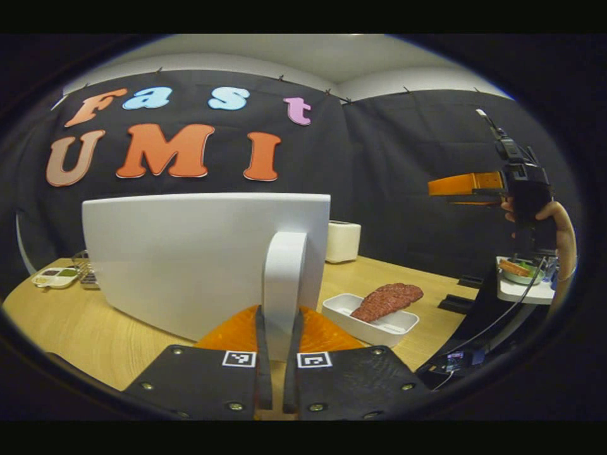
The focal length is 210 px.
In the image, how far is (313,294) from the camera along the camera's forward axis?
0.495 feet

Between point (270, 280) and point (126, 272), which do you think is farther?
point (126, 272)

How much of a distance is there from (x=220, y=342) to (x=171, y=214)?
112 millimetres

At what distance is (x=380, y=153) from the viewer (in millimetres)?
1146

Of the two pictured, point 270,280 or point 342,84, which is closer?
point 270,280

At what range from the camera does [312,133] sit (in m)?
0.940

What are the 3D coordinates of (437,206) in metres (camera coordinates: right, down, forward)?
(0.711, -0.126, 0.887)

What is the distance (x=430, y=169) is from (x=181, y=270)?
1190 mm

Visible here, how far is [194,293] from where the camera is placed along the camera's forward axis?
0.150 m

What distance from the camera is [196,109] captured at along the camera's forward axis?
62.2 cm

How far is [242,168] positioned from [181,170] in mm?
249

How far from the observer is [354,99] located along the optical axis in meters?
1.192

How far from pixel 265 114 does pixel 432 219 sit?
1.005 metres

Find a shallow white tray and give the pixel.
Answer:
[375,327]

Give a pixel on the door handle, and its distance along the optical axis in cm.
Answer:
(282, 279), 11.4 cm

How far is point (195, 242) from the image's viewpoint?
0.137 metres

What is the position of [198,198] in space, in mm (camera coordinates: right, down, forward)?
(-75, -25, 130)

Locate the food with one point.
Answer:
(386, 301)

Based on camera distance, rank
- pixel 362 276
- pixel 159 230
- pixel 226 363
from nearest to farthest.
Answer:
pixel 226 363 → pixel 159 230 → pixel 362 276

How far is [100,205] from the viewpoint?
12.7cm
